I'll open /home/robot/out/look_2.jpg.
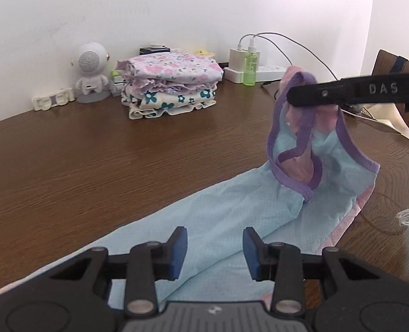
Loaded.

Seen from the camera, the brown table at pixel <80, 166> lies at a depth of 30.4 centimeters.
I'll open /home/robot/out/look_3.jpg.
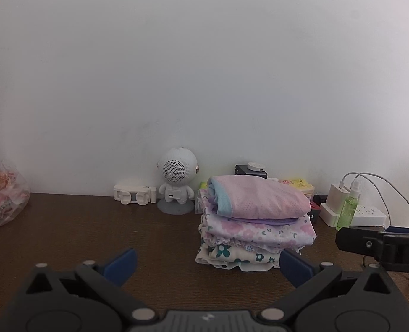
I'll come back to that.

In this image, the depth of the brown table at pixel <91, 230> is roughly 36.2 centimeters.
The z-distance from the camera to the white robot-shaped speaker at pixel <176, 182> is 43.9 centimeters.
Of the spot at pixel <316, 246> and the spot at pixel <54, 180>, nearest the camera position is the spot at pixel <316, 246>.
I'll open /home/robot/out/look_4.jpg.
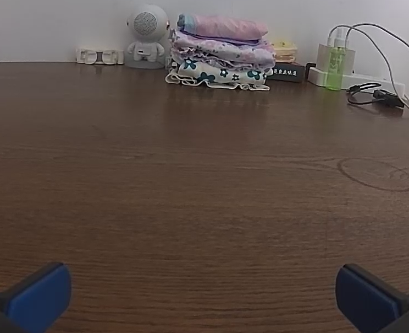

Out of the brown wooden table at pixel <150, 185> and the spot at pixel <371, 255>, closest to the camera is the spot at pixel <371, 255>.
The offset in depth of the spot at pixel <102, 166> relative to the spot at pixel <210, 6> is -52.7 centimeters.
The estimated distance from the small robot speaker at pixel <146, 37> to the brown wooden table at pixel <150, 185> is 57.7 centimeters.
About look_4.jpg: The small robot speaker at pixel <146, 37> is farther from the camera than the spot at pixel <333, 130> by 30.8 centimeters.
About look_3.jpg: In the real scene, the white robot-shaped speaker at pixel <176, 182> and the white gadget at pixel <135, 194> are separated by 10.9 centimeters, point to point.
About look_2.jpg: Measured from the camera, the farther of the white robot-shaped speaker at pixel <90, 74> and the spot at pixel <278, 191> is the white robot-shaped speaker at pixel <90, 74>.
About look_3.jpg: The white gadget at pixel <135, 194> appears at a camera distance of 47.4 centimeters.
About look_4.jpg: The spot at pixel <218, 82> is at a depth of 66.4 centimeters.
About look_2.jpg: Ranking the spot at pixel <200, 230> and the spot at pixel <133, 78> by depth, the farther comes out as the spot at pixel <133, 78>.
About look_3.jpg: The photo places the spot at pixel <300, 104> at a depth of 46.9 centimeters.
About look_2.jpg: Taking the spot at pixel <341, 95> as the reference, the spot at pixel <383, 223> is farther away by 5.1 centimeters.
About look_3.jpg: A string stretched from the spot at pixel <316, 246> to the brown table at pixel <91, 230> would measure 43.6 centimeters.
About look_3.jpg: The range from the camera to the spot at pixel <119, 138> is 47.6 centimeters.
